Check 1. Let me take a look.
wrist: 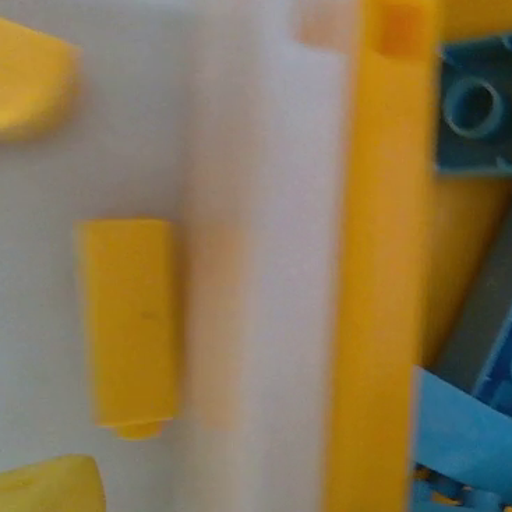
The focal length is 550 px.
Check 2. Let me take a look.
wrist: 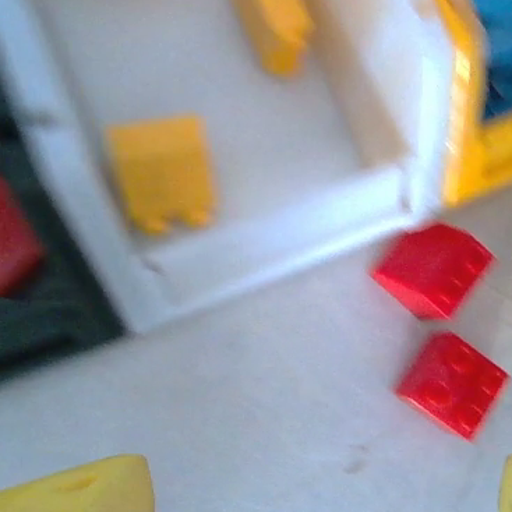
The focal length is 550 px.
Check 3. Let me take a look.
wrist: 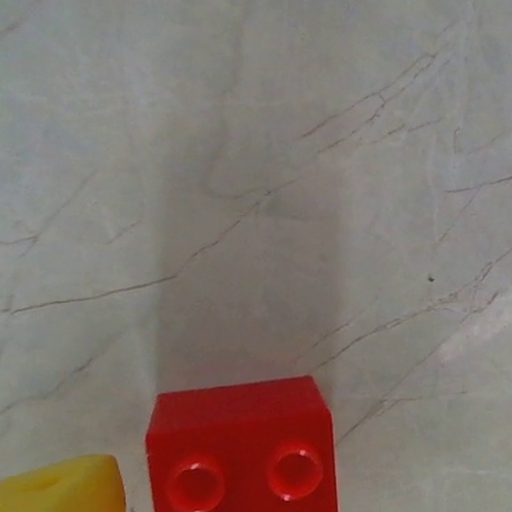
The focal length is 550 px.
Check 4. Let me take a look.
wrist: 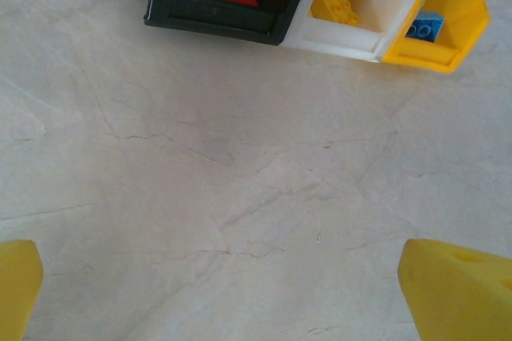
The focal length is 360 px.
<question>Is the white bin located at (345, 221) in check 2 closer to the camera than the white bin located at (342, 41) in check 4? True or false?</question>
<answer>true</answer>
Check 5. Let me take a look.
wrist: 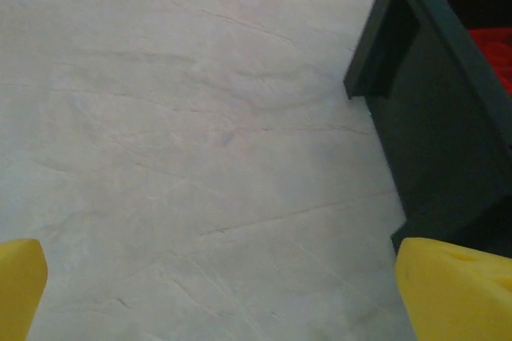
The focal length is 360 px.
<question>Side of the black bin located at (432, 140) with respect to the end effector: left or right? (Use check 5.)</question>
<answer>right</answer>
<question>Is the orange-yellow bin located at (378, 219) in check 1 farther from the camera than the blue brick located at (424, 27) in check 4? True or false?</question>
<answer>false</answer>
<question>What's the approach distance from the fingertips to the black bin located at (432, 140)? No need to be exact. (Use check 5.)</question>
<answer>5 cm</answer>
